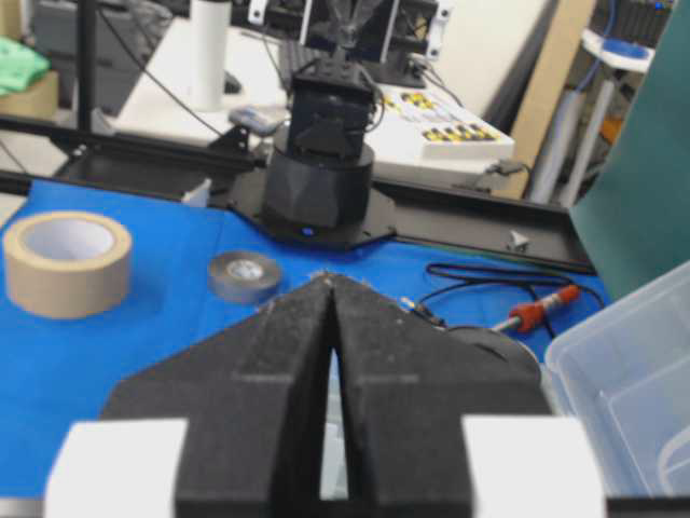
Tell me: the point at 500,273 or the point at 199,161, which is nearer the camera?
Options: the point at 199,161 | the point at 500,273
the point at 500,273
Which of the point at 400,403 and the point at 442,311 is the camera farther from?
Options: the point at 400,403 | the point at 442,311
the point at 442,311
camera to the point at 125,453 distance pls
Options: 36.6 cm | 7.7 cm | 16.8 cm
7.7 cm
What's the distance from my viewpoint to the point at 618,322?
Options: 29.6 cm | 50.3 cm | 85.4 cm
50.3 cm
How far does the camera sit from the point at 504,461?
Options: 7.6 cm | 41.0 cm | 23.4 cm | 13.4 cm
7.6 cm
